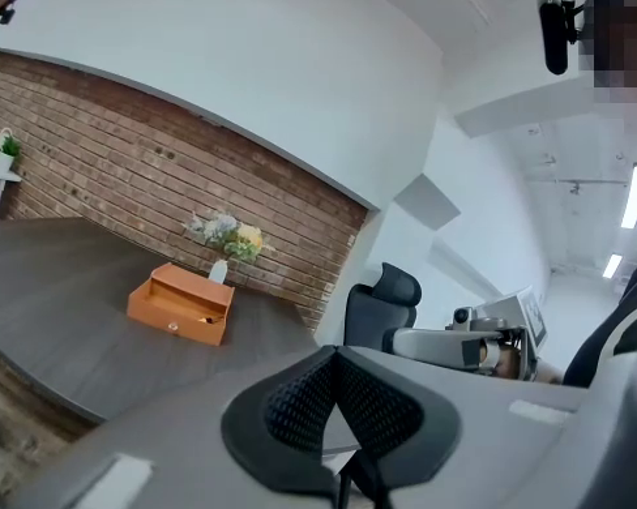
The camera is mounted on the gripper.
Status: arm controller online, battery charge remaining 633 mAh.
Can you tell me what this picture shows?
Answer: It shows a tilted view of a room with a brick wall, a dark table holding an orange box and a vase of flowers, a black office chair, and a black gripper in the foreground.
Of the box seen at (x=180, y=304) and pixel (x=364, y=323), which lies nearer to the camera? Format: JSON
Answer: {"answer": "box seen at (x=180, y=304)"}
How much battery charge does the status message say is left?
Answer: The status message says 633 mAh of charge remains.
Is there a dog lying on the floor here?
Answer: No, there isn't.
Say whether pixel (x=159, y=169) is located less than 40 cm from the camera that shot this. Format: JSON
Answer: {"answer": false}
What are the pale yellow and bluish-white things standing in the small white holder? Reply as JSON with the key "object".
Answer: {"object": "flowers"}
